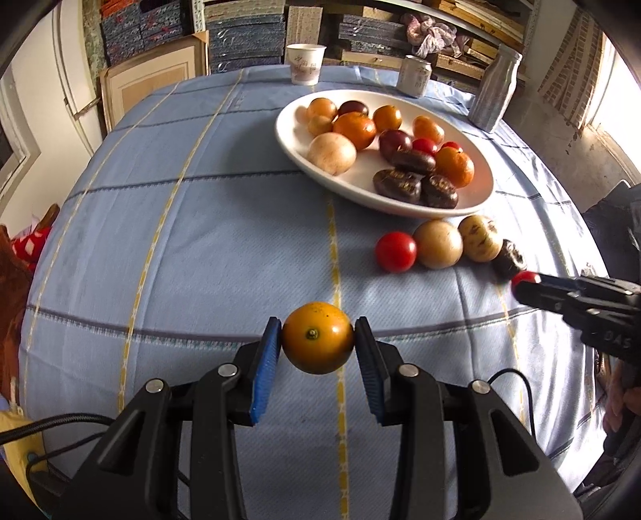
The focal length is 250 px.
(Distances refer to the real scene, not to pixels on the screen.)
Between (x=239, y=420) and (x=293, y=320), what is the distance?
56mm

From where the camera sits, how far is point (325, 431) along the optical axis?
0.125 meters

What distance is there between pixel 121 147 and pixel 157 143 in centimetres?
7.4

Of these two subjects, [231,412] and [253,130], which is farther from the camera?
[253,130]

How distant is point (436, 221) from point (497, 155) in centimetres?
31.3

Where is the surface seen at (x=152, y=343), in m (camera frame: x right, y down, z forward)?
(-0.118, 0.057, 0.142)

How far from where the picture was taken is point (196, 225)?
0.195 metres

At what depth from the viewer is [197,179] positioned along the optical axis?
0.226 m

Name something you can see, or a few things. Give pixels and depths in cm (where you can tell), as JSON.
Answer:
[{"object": "blue checked tablecloth", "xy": [200, 240], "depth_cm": 18.8}, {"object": "yellow-orange fruit", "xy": [317, 338], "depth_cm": 10.4}, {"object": "dark purple fruit", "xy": [508, 260], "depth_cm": 17.5}, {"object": "tan round fruit", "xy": [437, 244], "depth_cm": 16.9}, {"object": "white oval plate", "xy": [288, 132]}, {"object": "paper cup", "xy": [305, 63], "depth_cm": 34.3}]

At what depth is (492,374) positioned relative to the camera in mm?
143

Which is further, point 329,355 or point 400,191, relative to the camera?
point 400,191

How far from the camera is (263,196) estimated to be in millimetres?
216

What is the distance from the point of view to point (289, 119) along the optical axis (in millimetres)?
248

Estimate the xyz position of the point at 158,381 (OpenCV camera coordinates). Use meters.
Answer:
(-0.055, 0.041, 0.066)

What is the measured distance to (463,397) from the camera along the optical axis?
0.066m

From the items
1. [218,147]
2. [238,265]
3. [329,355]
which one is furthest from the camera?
[218,147]

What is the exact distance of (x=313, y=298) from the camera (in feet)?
0.558

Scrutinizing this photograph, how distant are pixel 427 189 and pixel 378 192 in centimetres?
4.6
